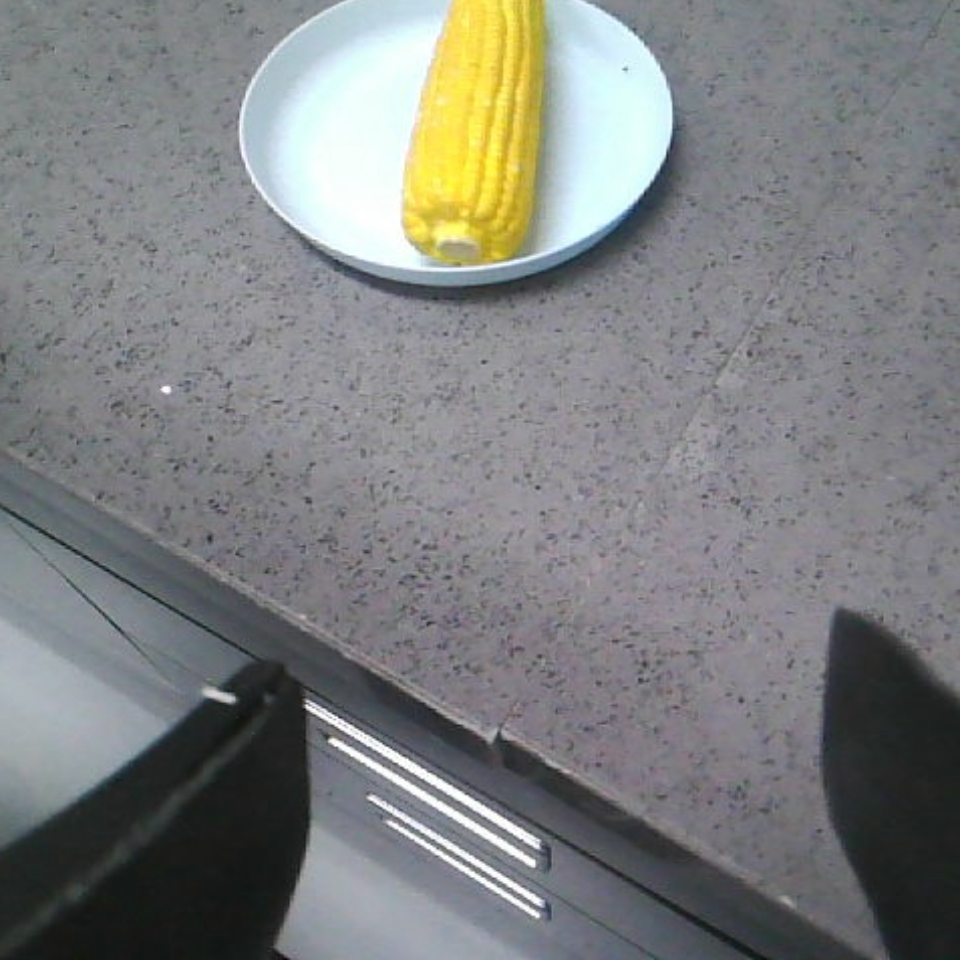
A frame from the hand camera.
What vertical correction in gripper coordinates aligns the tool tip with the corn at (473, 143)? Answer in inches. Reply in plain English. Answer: In the tool frame, the vertical correction needed to align with the corn at (473, 143) is 1.9 inches up.
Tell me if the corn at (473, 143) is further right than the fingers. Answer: no
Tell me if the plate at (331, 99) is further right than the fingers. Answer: no
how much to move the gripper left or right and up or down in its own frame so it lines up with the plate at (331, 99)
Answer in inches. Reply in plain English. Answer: The alignment correction needed for the plate at (331, 99) in gripper coordinates is 4.2 inches to the left and 2.5 inches up.
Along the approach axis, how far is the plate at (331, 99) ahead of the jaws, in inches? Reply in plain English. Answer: The axial distance from the jaws to the plate at (331, 99) is 15.0 inches.
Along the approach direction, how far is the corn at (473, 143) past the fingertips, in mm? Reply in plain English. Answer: In the gripper's forward direction, the gap from the tips to the corn at (473, 143) measures 294 millimetres.
